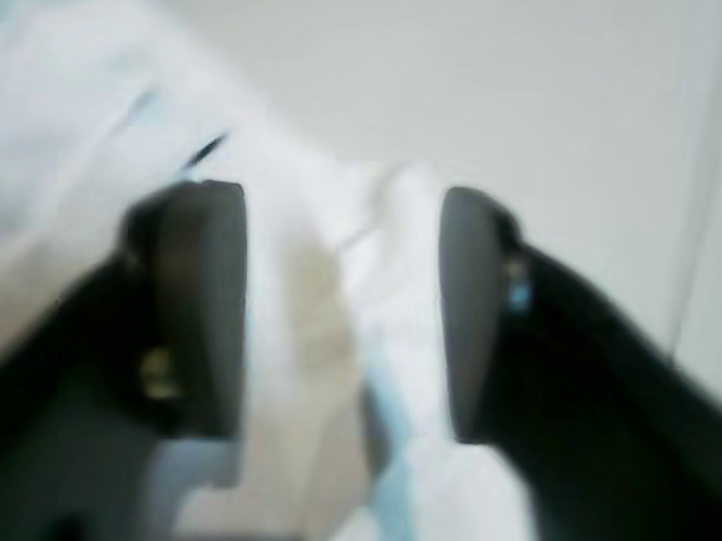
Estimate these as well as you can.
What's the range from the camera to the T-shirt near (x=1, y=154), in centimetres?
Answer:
It's roughly 19.5 centimetres from the lens.
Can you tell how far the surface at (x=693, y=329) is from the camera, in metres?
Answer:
Maybe 0.214 metres.
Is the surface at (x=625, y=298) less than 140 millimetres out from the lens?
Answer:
Nope
